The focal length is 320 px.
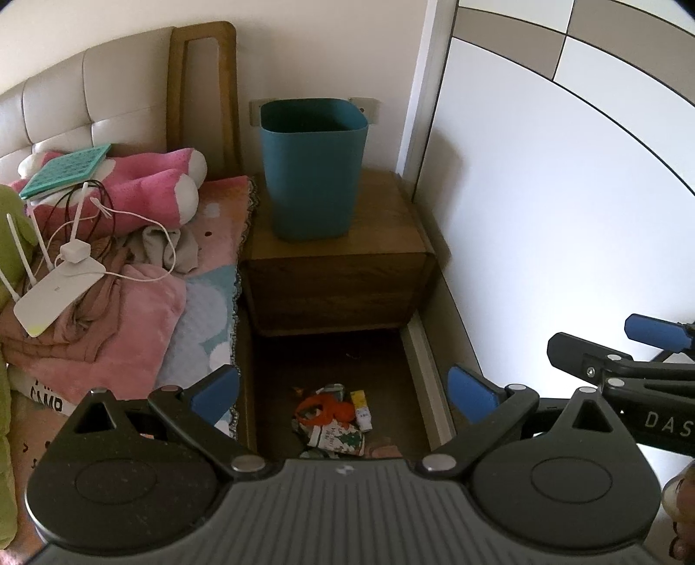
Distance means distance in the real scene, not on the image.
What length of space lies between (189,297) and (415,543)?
63.6cm

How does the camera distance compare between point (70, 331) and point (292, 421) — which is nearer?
point (70, 331)

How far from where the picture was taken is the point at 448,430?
2.779ft

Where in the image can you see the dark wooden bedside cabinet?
[339,270]

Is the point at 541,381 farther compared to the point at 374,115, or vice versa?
the point at 374,115

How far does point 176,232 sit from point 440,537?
2.273ft

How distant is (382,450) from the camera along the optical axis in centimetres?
86.4

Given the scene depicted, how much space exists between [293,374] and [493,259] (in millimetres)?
659

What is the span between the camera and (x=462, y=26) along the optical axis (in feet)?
1.819

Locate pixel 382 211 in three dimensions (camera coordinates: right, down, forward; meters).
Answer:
(0.098, -0.212, 0.849)

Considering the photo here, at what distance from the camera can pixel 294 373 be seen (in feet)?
3.182

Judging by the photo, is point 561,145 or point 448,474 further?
point 561,145

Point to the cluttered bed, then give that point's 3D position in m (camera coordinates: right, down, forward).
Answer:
(130, 304), at (-0.355, 0.024, 0.456)

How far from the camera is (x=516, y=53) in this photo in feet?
1.384

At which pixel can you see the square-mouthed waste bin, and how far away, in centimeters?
(314,169), 59.5 centimeters

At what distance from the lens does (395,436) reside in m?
0.899

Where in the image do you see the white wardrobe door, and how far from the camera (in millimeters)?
(543, 196), 466 millimeters

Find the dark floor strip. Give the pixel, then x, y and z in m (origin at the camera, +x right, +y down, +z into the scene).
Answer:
(378,364), at (0.108, 0.240, 1.035)

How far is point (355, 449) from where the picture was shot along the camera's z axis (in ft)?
2.750

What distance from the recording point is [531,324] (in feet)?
1.751

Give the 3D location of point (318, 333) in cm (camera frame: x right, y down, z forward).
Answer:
(-8.2, 13.0, 99.2)

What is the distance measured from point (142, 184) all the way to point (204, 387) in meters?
0.598
